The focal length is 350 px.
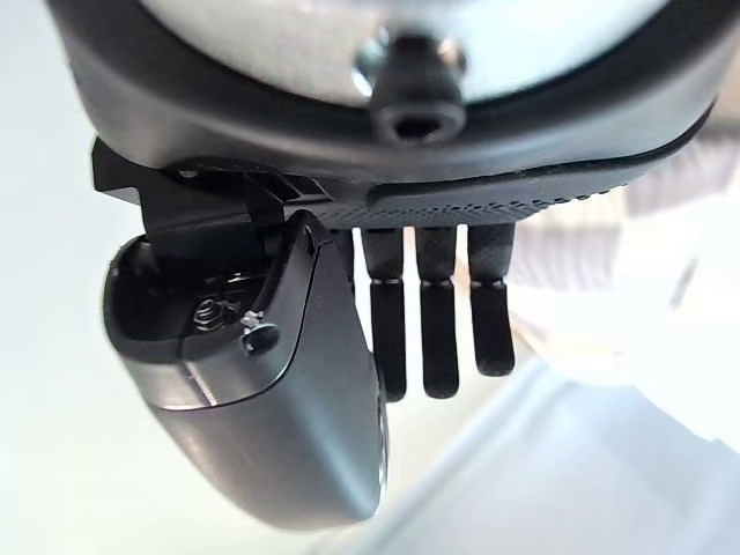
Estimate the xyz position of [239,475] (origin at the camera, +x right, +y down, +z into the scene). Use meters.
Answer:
(-0.024, 0.034, 0.062)

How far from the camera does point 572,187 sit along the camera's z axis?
0.069 m

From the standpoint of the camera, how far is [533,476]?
3.000 feet

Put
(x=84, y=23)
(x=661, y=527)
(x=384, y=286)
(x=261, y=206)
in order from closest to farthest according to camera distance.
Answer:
(x=84, y=23)
(x=261, y=206)
(x=384, y=286)
(x=661, y=527)

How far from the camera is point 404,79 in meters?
0.042

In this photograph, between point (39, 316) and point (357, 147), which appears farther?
point (39, 316)

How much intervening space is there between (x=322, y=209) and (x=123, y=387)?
668 mm

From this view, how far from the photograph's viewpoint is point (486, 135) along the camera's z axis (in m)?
0.050

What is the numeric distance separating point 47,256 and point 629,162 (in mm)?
632

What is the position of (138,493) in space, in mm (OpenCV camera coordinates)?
(-454, 400, 656)

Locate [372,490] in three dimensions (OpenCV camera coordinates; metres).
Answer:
(-0.001, 0.049, 0.081)

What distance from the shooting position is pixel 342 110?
0.161ft

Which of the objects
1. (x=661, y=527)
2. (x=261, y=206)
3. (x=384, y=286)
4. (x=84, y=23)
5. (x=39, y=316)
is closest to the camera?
(x=84, y=23)

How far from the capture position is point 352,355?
7.7cm

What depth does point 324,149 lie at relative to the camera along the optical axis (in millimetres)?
51

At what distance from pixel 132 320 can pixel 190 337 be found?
0.012 meters

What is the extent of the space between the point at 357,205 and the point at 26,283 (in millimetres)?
602

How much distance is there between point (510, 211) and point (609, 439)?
1.152 metres

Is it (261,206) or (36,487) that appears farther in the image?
(36,487)

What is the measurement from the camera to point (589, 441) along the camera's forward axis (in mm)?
955

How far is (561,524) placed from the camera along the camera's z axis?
86.4 centimetres

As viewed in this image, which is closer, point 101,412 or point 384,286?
point 384,286

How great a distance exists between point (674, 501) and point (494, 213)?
1.232m
